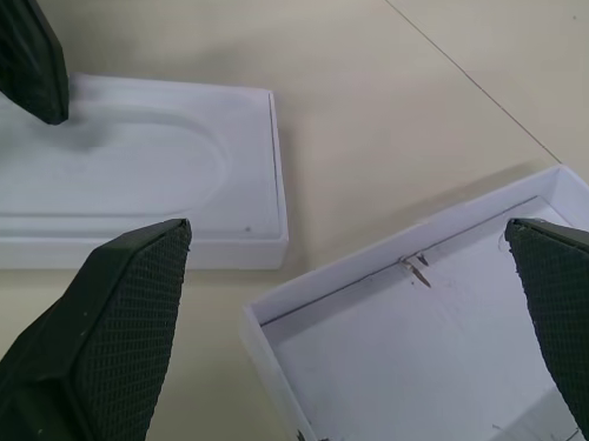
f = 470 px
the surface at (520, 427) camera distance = 16.4 cm
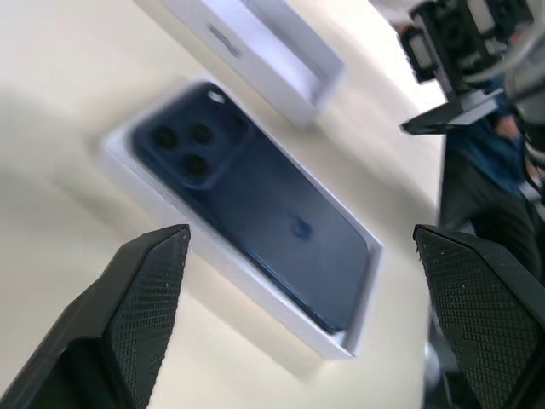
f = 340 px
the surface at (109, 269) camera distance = 7.0 cm
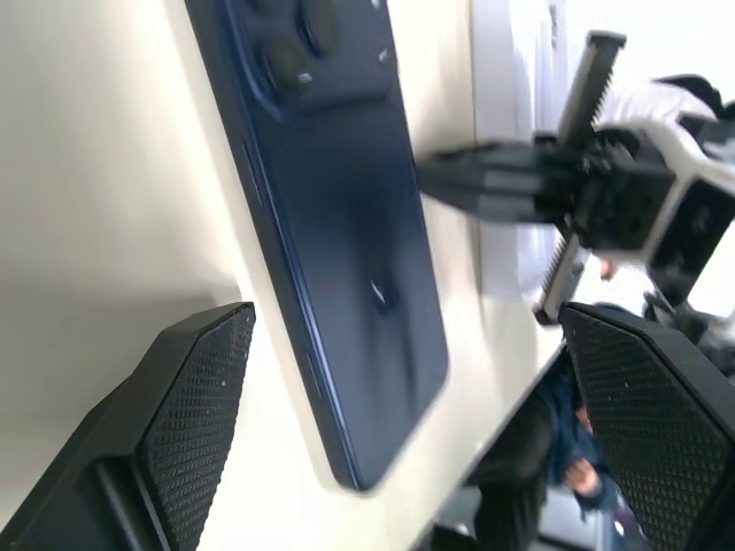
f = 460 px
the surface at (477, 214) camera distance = 18.3 cm
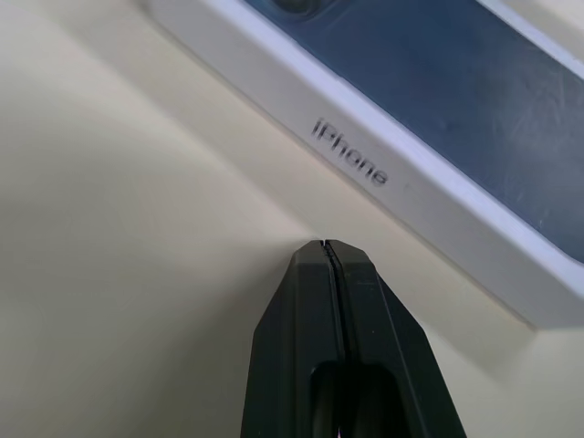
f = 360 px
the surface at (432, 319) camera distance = 10.1 cm
